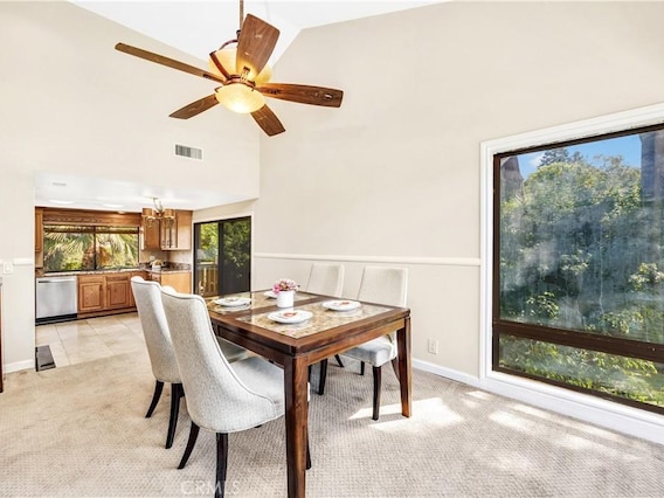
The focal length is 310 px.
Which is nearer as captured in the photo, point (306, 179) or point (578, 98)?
point (578, 98)

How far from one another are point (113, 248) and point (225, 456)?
6428 millimetres

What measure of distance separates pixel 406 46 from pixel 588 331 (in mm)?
3068

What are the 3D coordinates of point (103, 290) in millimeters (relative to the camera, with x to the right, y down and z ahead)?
(-4233, 766, 5772)

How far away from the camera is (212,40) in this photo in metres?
3.93

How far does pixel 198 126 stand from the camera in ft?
14.0

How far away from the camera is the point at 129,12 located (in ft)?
11.2

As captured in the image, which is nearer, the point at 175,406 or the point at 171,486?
the point at 171,486

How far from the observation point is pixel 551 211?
2578 mm

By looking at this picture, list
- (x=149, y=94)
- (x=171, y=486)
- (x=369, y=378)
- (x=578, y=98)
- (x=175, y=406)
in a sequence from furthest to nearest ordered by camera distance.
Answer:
(x=149, y=94)
(x=369, y=378)
(x=578, y=98)
(x=175, y=406)
(x=171, y=486)

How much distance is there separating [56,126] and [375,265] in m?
3.72

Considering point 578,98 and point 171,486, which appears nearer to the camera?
point 171,486

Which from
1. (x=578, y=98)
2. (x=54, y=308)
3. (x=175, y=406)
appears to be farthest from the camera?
(x=54, y=308)

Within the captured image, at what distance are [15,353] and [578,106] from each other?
550 cm

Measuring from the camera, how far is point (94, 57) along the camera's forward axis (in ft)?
11.3

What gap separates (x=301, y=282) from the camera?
4509 mm

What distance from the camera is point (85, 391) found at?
108 inches

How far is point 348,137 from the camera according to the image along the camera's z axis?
3.82 m

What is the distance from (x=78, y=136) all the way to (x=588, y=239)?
4939 mm

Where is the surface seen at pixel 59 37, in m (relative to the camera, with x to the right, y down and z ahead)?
(-2.85, -2.20, 3.24)

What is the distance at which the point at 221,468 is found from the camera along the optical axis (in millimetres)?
1568

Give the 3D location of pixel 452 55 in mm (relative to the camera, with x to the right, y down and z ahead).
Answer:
(1121, -1796, 2916)

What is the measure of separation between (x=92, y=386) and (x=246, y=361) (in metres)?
1.84
